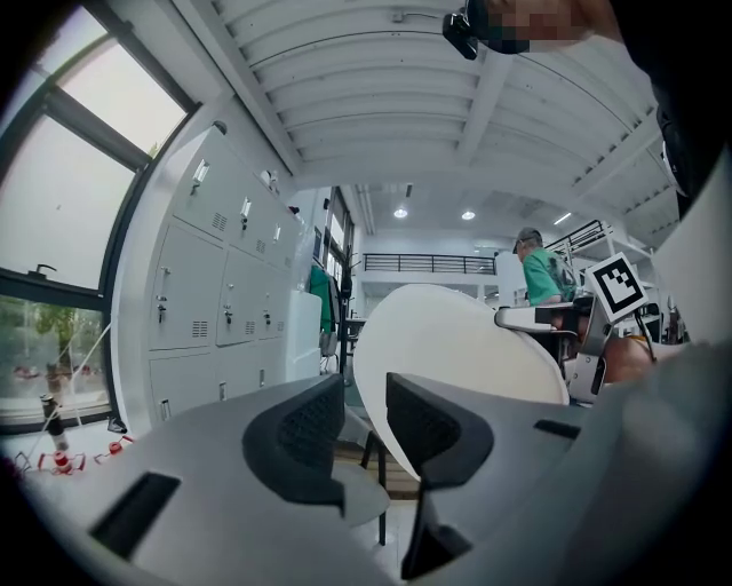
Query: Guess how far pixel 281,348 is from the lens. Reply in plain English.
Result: From the lens, pixel 281,348 is about 112.5 cm away.
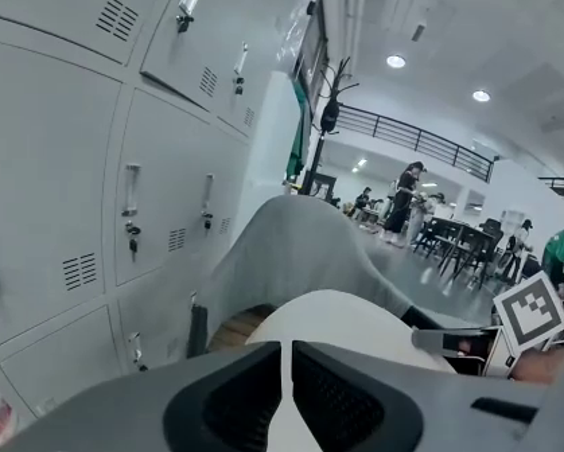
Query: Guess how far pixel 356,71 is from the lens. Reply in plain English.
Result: From the lens, pixel 356,71 is about 523.8 cm away.
